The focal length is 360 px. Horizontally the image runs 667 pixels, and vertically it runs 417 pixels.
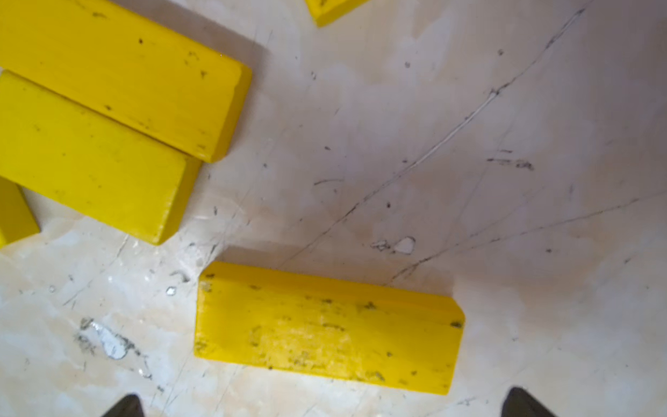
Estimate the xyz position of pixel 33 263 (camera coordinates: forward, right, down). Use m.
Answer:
(0.129, -0.114, 0.019)

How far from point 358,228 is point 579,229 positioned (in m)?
0.080

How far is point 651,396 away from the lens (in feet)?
0.488

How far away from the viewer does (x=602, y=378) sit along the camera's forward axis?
14.7cm

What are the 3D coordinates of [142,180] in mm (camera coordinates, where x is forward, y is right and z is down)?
(113, -62, -8)

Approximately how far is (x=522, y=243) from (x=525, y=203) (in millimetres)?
14

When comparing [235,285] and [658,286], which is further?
[658,286]

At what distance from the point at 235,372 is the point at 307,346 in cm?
3.8

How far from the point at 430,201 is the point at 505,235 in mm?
30

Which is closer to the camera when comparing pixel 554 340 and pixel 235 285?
pixel 235 285

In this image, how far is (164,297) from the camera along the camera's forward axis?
0.133 meters

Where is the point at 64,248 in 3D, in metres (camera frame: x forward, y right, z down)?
(0.129, -0.101, 0.014)

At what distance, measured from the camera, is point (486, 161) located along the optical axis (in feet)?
0.430

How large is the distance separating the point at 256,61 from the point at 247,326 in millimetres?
84

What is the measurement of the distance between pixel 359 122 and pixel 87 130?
0.089 m

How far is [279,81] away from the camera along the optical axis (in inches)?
4.87

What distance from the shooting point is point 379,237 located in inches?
5.26

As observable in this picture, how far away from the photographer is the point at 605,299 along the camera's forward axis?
0.463ft

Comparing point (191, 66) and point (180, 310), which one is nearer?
point (191, 66)

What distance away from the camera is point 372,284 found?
13.6 cm

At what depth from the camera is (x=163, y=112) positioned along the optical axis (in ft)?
0.363
